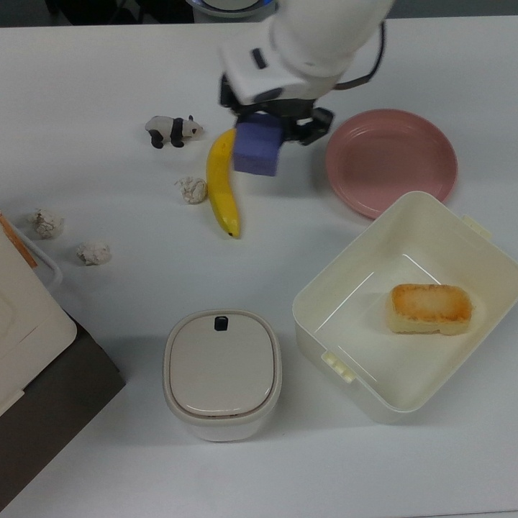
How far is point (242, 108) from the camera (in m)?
0.771
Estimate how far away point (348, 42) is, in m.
0.569
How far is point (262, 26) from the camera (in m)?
0.628
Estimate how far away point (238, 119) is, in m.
0.806
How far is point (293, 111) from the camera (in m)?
0.707
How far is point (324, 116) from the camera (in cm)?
75.7
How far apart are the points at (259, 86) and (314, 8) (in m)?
0.103
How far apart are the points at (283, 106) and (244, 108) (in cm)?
8.5
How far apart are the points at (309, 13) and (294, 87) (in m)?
0.096
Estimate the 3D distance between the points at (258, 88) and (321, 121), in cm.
15.2
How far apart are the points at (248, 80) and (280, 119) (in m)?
0.144
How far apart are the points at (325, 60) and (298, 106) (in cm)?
10.0
